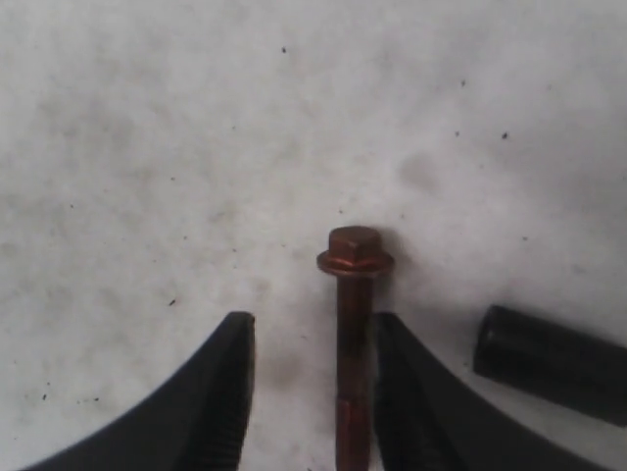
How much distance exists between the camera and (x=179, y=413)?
2.87 inches

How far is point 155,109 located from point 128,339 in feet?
0.260

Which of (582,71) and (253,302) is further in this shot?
(253,302)

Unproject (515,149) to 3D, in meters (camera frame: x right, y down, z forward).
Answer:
(0.050, -0.016, 0.121)

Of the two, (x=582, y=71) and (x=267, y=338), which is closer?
(x=582, y=71)

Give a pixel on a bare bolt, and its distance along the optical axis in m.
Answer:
(353, 335), 0.129 m

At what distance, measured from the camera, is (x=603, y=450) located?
4.82 inches

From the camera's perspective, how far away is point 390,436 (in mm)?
97

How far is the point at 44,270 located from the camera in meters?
0.177

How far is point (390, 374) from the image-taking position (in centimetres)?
9.7

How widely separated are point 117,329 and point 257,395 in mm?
56

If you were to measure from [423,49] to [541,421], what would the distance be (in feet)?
0.333

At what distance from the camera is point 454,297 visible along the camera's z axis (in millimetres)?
130

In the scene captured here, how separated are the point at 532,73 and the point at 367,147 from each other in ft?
0.144

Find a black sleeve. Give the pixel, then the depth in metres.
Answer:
(549,366), 0.111 metres

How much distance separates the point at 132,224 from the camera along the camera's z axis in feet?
0.530

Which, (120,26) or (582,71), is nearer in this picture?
(582,71)

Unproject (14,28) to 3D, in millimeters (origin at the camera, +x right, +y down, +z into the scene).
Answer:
(-104, -64, 167)

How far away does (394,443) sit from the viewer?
0.310 feet
